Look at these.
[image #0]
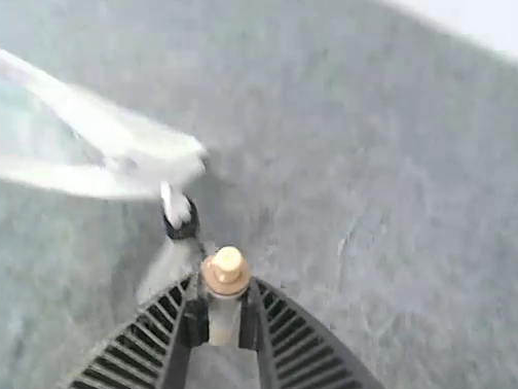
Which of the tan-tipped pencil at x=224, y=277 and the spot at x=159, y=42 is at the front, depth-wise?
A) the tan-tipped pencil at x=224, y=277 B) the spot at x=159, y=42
A
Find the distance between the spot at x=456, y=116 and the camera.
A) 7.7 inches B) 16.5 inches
B
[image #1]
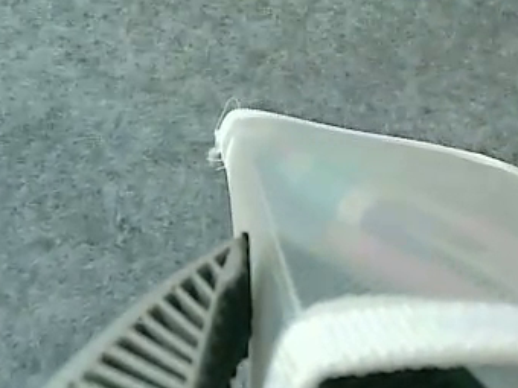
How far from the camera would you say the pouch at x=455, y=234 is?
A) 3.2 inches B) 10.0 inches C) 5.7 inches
B
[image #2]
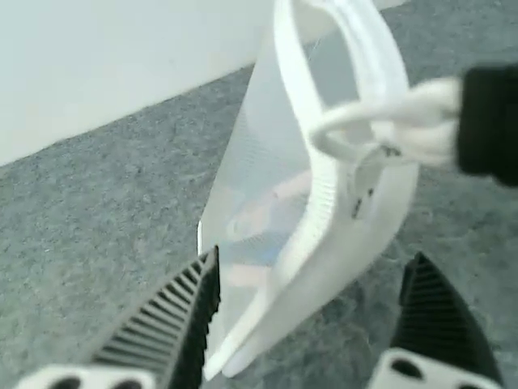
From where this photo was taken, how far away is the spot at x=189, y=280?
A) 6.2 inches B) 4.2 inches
B
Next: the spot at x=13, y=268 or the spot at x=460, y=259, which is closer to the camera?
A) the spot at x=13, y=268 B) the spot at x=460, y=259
B
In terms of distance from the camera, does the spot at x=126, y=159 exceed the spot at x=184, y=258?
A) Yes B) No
A
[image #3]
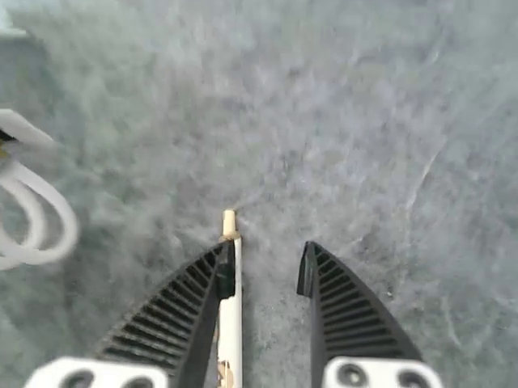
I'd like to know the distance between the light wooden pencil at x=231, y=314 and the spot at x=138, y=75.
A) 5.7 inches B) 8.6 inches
A
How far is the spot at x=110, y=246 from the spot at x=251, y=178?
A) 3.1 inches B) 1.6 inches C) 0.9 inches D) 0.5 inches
A
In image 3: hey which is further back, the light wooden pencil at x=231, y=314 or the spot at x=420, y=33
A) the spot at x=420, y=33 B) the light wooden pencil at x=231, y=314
A
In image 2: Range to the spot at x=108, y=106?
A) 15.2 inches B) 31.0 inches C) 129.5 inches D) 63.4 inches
A
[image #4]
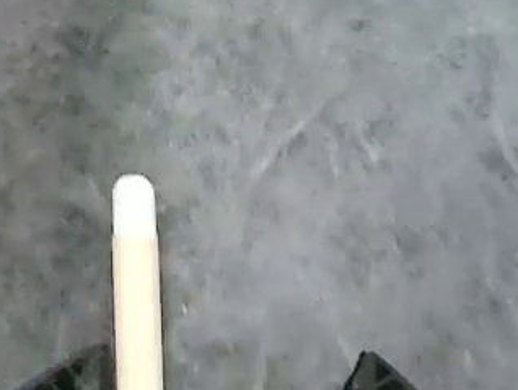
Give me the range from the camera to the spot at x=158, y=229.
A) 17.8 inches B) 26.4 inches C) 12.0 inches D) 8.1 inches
D
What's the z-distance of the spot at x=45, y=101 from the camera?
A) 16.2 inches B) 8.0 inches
B
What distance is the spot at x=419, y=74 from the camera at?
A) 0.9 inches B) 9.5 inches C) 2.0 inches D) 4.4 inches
B
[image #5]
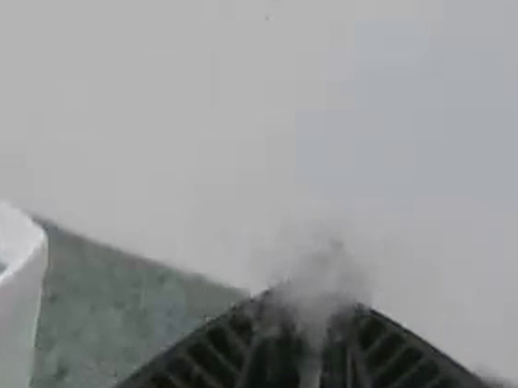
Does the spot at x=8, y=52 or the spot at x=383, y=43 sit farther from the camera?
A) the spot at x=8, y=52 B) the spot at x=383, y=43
A
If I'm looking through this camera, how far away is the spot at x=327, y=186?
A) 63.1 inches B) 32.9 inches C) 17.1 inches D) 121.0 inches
C
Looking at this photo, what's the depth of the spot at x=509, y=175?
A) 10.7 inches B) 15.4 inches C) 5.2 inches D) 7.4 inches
B
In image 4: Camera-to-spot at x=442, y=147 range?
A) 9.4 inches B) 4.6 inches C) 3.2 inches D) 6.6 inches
A
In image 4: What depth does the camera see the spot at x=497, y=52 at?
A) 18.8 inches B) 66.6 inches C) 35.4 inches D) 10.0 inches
D
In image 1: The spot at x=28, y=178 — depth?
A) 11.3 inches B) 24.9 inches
A
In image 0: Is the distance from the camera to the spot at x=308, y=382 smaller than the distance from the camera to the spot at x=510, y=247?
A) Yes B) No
A
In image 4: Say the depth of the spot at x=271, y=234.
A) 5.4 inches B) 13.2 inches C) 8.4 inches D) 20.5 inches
C
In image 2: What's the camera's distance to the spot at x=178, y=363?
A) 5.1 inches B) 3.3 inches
B
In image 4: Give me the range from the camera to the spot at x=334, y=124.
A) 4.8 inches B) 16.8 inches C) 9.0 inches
C
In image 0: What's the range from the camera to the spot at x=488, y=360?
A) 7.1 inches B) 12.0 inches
B
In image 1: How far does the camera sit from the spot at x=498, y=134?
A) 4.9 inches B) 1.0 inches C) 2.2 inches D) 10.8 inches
D
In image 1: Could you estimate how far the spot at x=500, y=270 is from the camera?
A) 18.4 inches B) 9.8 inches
B
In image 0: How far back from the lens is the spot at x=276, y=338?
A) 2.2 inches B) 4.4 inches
B
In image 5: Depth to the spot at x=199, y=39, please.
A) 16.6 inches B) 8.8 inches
A
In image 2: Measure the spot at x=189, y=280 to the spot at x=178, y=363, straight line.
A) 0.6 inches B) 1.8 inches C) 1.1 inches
C
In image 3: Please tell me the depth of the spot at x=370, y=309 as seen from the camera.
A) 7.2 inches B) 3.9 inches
B
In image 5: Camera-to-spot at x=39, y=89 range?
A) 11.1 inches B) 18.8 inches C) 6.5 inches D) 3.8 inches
B
